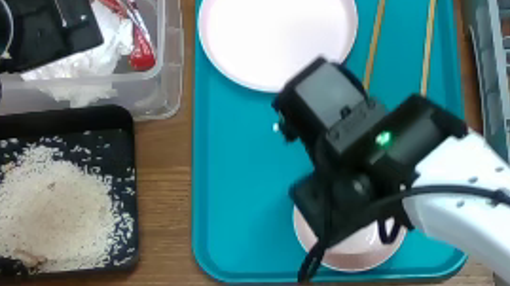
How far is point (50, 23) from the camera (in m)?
0.609
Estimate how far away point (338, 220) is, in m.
0.746
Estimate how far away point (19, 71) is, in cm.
62.2
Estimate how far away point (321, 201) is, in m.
0.747
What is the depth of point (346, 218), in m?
0.747
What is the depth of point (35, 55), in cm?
61.1
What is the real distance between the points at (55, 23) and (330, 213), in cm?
27.7
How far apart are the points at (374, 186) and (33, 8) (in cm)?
27.0
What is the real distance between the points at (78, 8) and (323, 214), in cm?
26.4
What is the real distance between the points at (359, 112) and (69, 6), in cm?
22.4
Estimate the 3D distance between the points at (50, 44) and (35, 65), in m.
0.024
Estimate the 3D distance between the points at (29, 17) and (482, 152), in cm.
32.7
